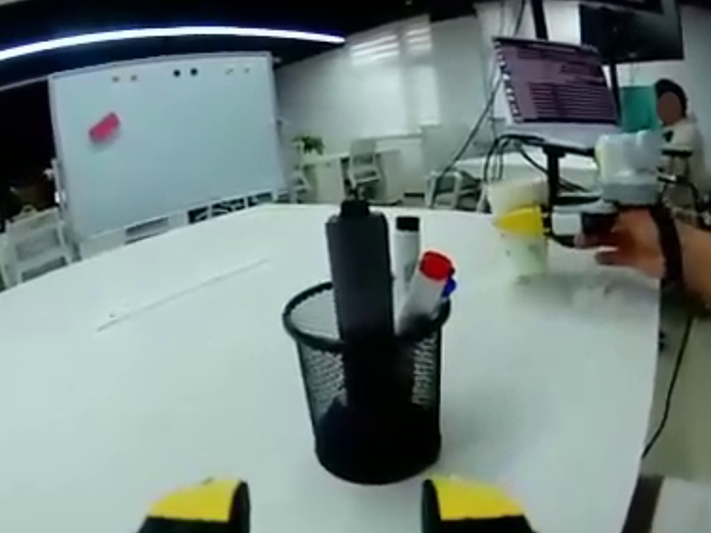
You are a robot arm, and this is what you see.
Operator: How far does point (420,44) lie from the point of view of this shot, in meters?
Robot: 4.775
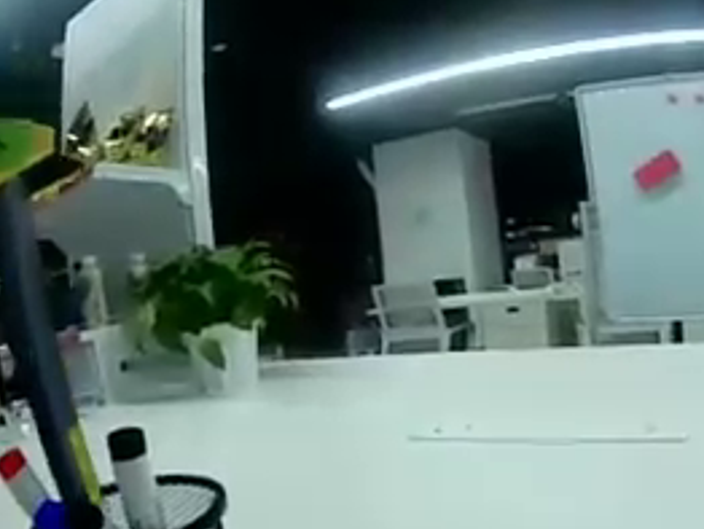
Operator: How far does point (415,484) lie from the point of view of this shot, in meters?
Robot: 0.453
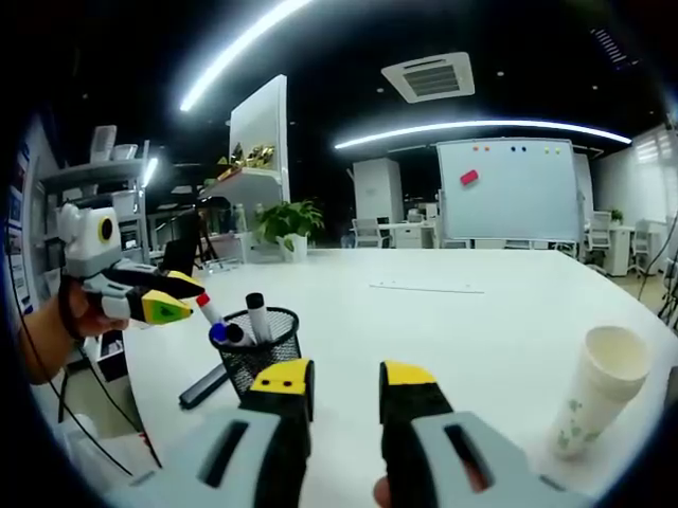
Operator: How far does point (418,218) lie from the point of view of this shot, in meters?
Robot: 5.464
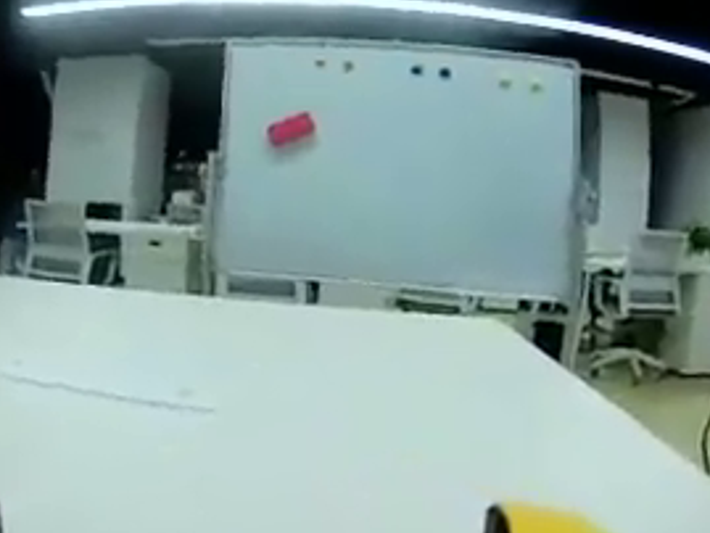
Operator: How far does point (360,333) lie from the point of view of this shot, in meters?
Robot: 0.926
